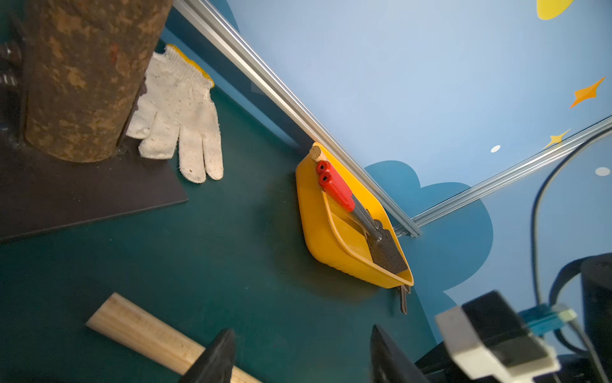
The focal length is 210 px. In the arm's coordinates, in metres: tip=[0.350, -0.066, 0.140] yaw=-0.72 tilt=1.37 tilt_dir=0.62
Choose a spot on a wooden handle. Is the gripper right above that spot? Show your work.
Wooden handle: pixel (120, 319)
Where the gripper would land: (185, 369)
Gap right in the image ≈ -0.051 m
Gap up in the image ≈ 0.017 m
Image right, in the arm's axes = (cos(yaw), sin(yaw)) = (cos(-0.72), sin(-0.72)) = (0.752, -0.659)
Image up, in the arm's axes = (-sin(yaw), cos(yaw)) = (0.659, 0.752)
Move = gap right · image right + gap up · image up = -0.051 · (0.752, -0.659) + 0.017 · (0.659, 0.752) = (-0.027, 0.046) m
Goal = tip + move = (0.350, -0.066) + (-0.027, 0.046) = (0.323, -0.020) m
Length of the move = √((-0.027)² + 0.046²) = 0.053 m
Lined up (within 0.02 m)? 0.053 ≥ 0.02, so no
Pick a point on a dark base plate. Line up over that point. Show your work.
Dark base plate: pixel (56, 193)
Where the gripper would land: (185, 369)
Gap right in the image ≈ -0.121 m
Gap up in the image ≈ 0.082 m
Image right, in the arm's axes = (cos(yaw), sin(yaw)) = (cos(-0.72), sin(-0.72)) = (0.752, -0.659)
Image up, in the arm's axes = (-sin(yaw), cos(yaw)) = (0.659, 0.752)
Move = gap right · image right + gap up · image up = -0.121 · (0.752, -0.659) + 0.082 · (0.659, 0.752) = (-0.037, 0.141) m
Goal = tip + move = (0.350, -0.066) + (-0.037, 0.141) = (0.313, 0.075) m
Length of the move = √((-0.037)² + 0.141²) = 0.146 m
Already lined up (within 0.02 m)? 0.146 ≥ 0.02, so no
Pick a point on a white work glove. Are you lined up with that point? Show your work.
White work glove: pixel (175, 113)
Where the gripper would land: (185, 369)
Gap right in the image ≈ -0.102 m
Gap up in the image ≈ 0.230 m
Image right, in the arm's axes = (cos(yaw), sin(yaw)) = (cos(-0.72), sin(-0.72)) = (0.752, -0.659)
Image up, in the arm's axes = (-sin(yaw), cos(yaw)) = (0.659, 0.752)
Move = gap right · image right + gap up · image up = -0.102 · (0.752, -0.659) + 0.230 · (0.659, 0.752) = (0.075, 0.240) m
Goal = tip + move = (0.350, -0.066) + (0.075, 0.240) = (0.425, 0.174) m
Length of the move = √(0.075² + 0.240²) = 0.251 m
Lined up (within 0.02 m)? 0.251 ≥ 0.02, so no
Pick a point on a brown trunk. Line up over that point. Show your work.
Brown trunk: pixel (94, 39)
Where the gripper would land: (185, 369)
Gap right in the image ≈ -0.134 m
Gap up in the image ≈ 0.104 m
Image right, in the arm's axes = (cos(yaw), sin(yaw)) = (cos(-0.72), sin(-0.72)) = (0.752, -0.659)
Image up, in the arm's axes = (-sin(yaw), cos(yaw)) = (0.659, 0.752)
Move = gap right · image right + gap up · image up = -0.134 · (0.752, -0.659) + 0.104 · (0.659, 0.752) = (-0.032, 0.167) m
Goal = tip + move = (0.350, -0.066) + (-0.032, 0.167) = (0.318, 0.101) m
Length of the move = √((-0.032)² + 0.167²) = 0.170 m
Already lined up (within 0.02 m)? 0.170 ≥ 0.02, so no
